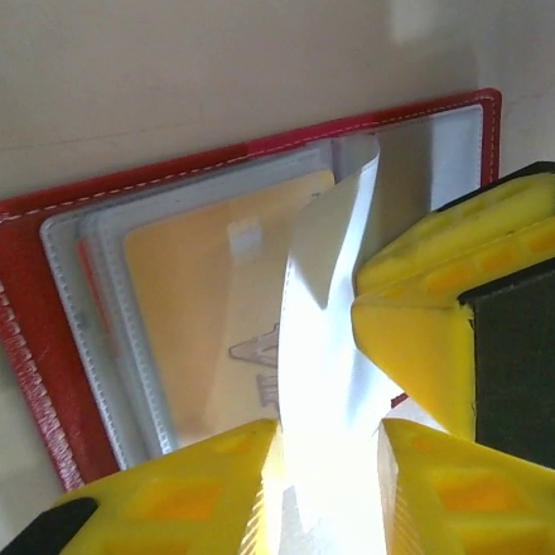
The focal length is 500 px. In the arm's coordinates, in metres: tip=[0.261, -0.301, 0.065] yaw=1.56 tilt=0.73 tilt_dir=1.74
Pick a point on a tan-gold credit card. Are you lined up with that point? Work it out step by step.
Tan-gold credit card: pixel (208, 265)
Where the gripper would land if lowered vertically: (229, 367)
Offset right in the picture ≈ -0.003 m
Offset up in the picture ≈ 0.027 m
Picture right, in the arm's axes = (cos(yaw), sin(yaw)) = (cos(1.56), sin(1.56)) = (0.011, 1.000)
Picture up, in the arm's axes = (-sin(yaw), cos(yaw)) = (-1.000, 0.011)
Move = offset right * picture right + offset up * picture up = -0.003 * (0.011, 1.000) + 0.027 * (-1.000, 0.011) = (-0.027, -0.003) m
New position = tip + move = (0.261, -0.301) + (-0.027, -0.003) = (0.234, -0.304) m
Distance to move = sqrt((-0.027)^2 + (-0.003)^2) = 0.027 m
Lined up (within 0.02 m)? 0.027 >= 0.02, so no
